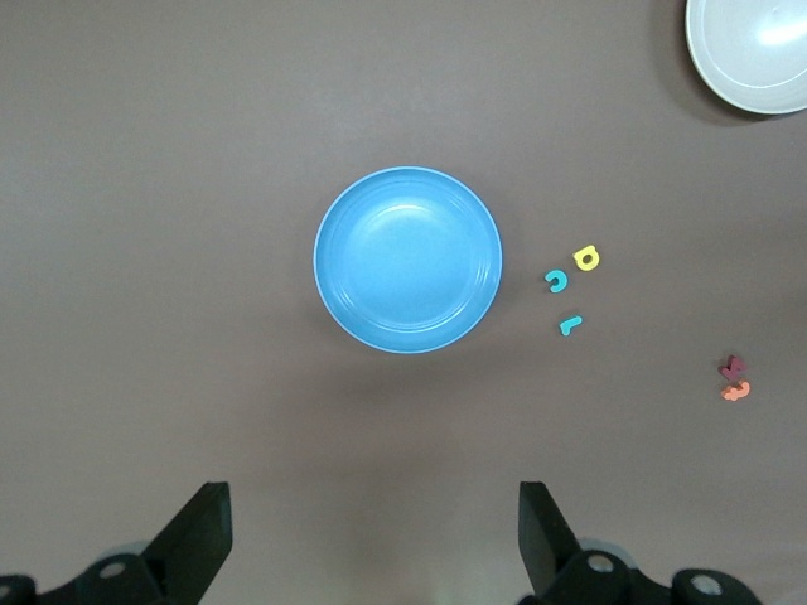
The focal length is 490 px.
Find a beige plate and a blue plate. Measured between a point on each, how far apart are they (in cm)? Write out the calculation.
Beige plate: at (757, 49), depth ~ 48.6 cm
Blue plate: at (409, 260), depth ~ 53.3 cm
Offset in the image plane ~ 40.5 cm
Depth offset = 53.3 - 48.6 = 4.7 cm
Total distance = sqrt(offset in the image plane**2 + depth offset**2) = sqrt(40.5**2 + 4.7**2) = 40.8 cm
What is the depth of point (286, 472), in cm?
59.6
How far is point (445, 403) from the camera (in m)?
0.577
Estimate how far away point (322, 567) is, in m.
0.628
